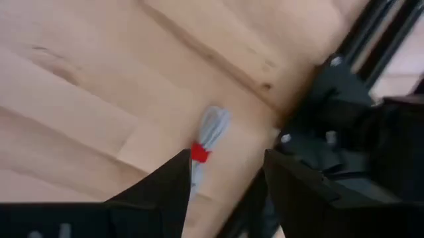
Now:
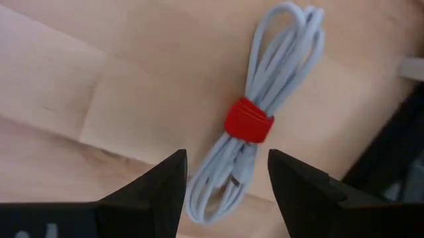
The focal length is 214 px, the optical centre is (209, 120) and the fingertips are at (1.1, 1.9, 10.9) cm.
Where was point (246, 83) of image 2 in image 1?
[198, 134]
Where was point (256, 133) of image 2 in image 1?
[202, 158]
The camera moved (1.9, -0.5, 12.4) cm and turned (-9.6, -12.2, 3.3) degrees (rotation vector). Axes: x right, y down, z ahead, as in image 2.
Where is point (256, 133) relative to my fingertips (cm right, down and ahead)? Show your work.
Same point in image 1: (202, 158)
Lens distortion: small
Without the rotation = (202, 158) rotated by (9.6, 12.2, -3.3) degrees = (249, 121)
Shift in y = 121 - 133 = -12 px
Pixels from centre = 121 - 120 = 1 px
Depth = (focal length * move down - pixels from centre * move ahead) / shift = (214 * (-0.5) - 1 * 12.4) / (-12) = (-107 - 12.4) / (-12) = -119.4 / (-12) = 10.0 cm
Right of the camera = (x - centre x) * depth / focal length = (256 - 209) * 10.0 / 214 = 2.2 cm
Down from the camera = (y - centre y) * depth / focal length = (133 - 120) * 10.0 / 214 = 0.6 cm
Offset = (right, down, depth) - fingertips = (2.2, 0.6, 10.0) - (1.1, 1.9, 10.9) = (1.1, -1.3, -0.9) cm
If I closed now, would that point be between the fingertips? maybe
